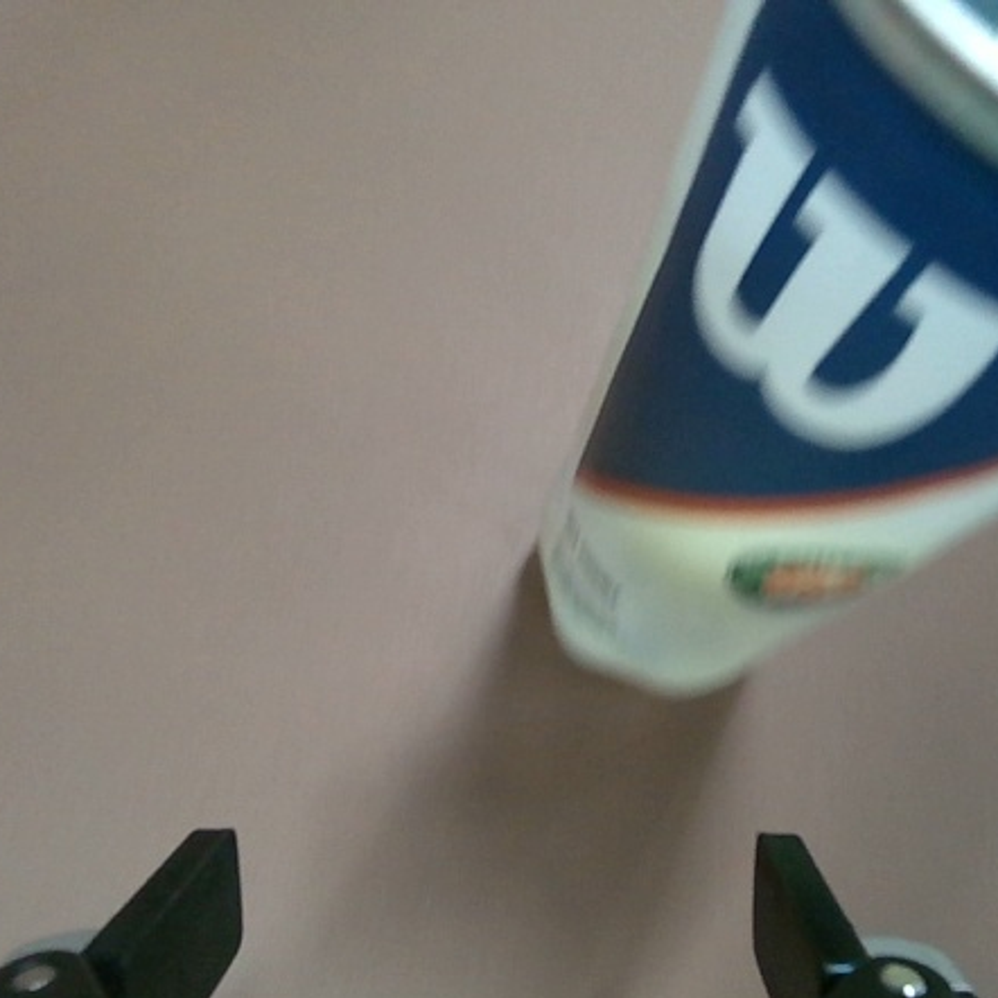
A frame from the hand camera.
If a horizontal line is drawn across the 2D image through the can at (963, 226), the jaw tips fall below it.
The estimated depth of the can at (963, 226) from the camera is 8.2 cm.
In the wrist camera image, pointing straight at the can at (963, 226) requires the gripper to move up.
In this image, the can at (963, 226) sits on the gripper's right.
